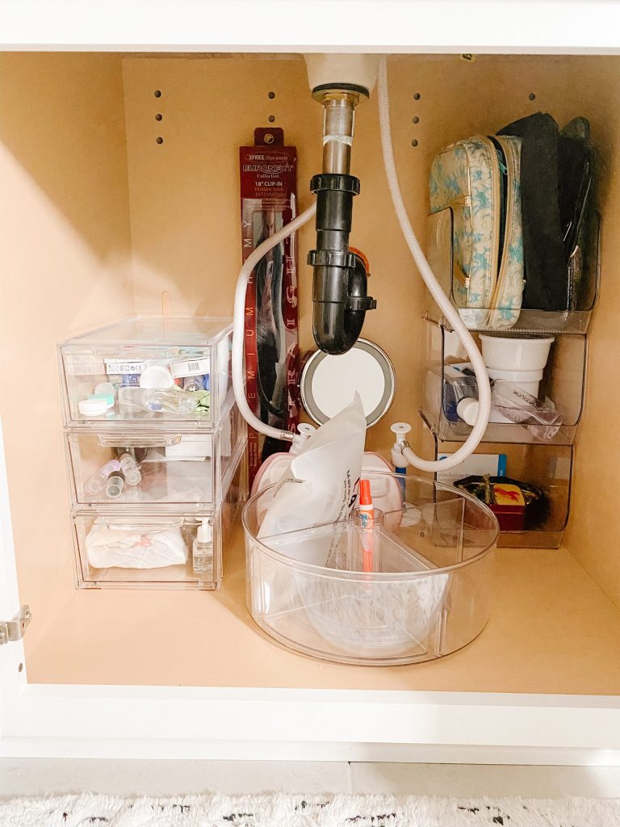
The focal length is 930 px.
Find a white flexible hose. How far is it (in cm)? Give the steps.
Pixel: (437, 299)
Endpoints: (381, 60), (467, 454)
Apparent size = √((467 - 381)² + (454 - 60)²) = 403 px
True size ≈ 48.2 cm
Distance from the camera = focal length · true size / apparent size = 930 · 48.2 / 403 = 111.2 cm
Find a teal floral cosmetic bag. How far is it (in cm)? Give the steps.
Pixel: (483, 228)
Endpoints: (476, 135), (492, 329)
Apparent size = √((492 - 476)² + (329 - 135)²) = 195 px
True size ≈ 23.3 cm
Distance from the camera = focal length · true size / apparent size = 930 · 23.3 / 195 = 111.1 cm
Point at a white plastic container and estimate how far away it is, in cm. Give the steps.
Pixel: (515, 352)
Endpoints: (482, 350), (548, 353)
Apparent size = √((548 - 482)² + (353 - 350)²) = 66 px
True size ≈ 8.4 cm
Distance from the camera = focal length · true size / apparent size = 930 · 8.4 / 66 = 118.4 cm
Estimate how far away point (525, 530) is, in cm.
126.3
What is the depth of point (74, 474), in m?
1.11
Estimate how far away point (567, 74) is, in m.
1.24
